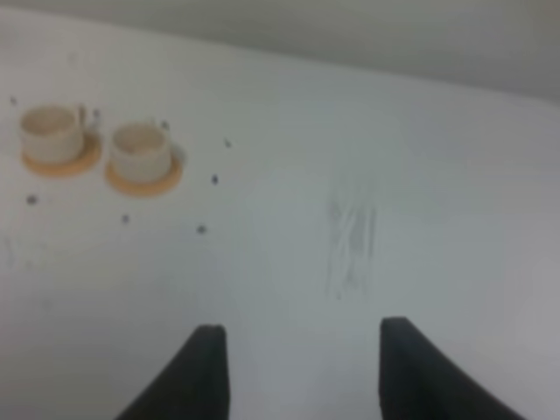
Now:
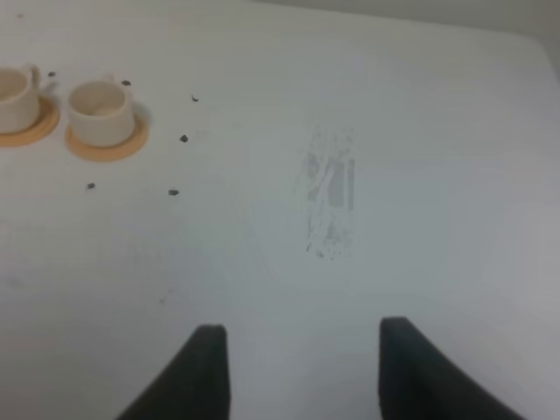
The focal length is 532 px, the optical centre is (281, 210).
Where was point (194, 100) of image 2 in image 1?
[227, 145]
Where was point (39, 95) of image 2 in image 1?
[85, 132]
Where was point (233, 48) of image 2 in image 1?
[266, 98]
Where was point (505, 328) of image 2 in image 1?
[516, 383]
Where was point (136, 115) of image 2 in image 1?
[172, 155]
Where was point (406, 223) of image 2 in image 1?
[423, 273]
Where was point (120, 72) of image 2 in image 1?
[160, 113]
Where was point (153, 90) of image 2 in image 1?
[189, 133]
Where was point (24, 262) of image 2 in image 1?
[58, 287]
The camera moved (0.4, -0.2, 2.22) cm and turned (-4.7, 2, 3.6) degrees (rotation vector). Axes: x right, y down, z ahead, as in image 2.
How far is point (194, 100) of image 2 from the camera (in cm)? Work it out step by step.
Same point in image 1: (227, 145)
Lens distortion: small
Without the rotation = (227, 145) rotated by (4.7, -2, -3.6) degrees = (202, 104)
Shift in x = 202 - 194 = 8 px, too small to triangulate
Depth by eye: about 55.8 cm
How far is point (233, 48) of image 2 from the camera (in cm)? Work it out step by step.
Same point in image 1: (266, 98)
Lens distortion: small
Without the rotation = (266, 98) rotated by (4.7, -2, -3.6) degrees = (238, 53)
Shift in x = 238 - 233 = 5 px, too small to triangulate
Depth by eye: about 62.4 cm
